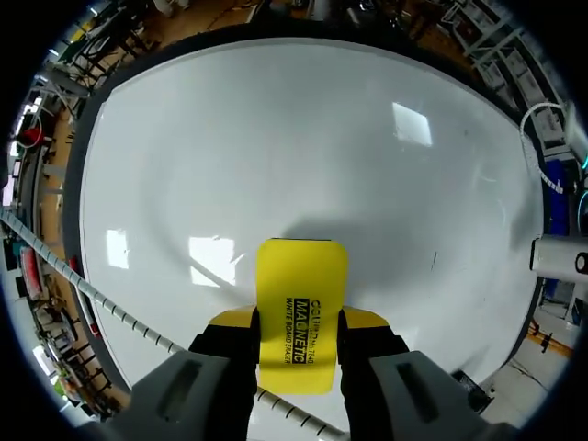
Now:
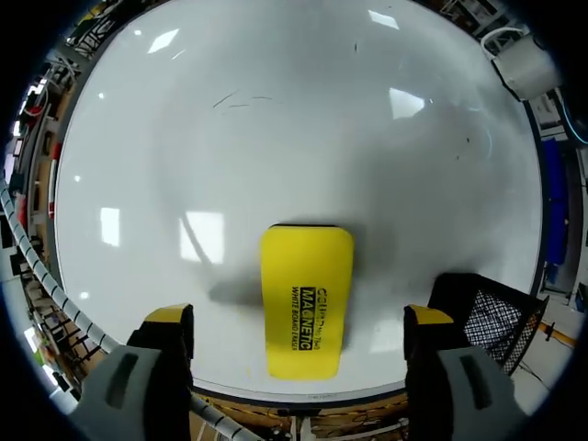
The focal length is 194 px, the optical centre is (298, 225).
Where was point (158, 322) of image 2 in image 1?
on the gripper
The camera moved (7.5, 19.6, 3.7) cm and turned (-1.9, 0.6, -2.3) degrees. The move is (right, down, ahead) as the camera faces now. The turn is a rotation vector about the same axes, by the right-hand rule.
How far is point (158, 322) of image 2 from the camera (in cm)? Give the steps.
Match in image 1: it moves with the camera, so can't triangulate
Estimated depth ~ 6.2 cm
